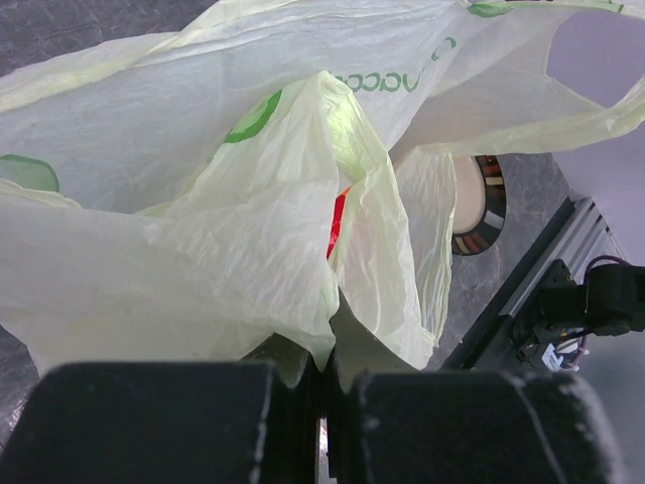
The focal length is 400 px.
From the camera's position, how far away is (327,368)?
8.2 cm

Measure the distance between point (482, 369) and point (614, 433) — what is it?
0.28m

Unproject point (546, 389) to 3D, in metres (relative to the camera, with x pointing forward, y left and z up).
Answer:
(0.033, -0.018, -0.012)

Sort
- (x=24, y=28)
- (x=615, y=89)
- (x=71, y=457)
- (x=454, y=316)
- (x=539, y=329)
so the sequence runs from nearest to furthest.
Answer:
1. (x=71, y=457)
2. (x=24, y=28)
3. (x=454, y=316)
4. (x=539, y=329)
5. (x=615, y=89)

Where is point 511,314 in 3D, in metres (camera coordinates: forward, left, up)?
(0.572, -0.267, -0.102)

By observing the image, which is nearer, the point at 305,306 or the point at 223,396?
the point at 223,396

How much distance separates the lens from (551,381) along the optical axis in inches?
1.32

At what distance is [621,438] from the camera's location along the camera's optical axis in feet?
1.96

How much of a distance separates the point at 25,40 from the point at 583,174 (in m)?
0.87

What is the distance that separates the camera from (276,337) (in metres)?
0.10

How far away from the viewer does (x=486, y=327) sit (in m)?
0.55

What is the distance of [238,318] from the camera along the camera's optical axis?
98mm

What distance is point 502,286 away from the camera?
585 mm

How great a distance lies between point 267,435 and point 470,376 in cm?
1.9

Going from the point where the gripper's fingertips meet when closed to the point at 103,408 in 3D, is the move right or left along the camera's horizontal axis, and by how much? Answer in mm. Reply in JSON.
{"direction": "left", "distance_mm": 17}

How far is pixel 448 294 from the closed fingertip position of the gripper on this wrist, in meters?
0.41

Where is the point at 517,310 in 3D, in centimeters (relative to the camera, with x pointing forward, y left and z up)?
(57.8, -27.9, -9.8)

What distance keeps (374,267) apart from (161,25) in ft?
1.25

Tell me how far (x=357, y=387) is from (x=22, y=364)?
0.35 m

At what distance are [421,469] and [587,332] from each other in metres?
0.66

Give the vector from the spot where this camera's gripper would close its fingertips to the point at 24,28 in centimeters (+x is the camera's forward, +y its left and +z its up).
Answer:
(18.7, 25.9, 20.3)

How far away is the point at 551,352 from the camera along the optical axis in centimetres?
60.5

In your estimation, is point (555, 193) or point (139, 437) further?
point (555, 193)

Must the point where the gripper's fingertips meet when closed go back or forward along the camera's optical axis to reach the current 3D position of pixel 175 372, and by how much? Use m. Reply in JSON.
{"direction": "back", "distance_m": 0.115}

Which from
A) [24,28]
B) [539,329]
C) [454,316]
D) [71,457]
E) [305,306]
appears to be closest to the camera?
[71,457]

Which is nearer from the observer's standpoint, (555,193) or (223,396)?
(223,396)

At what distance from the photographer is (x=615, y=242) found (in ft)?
2.60
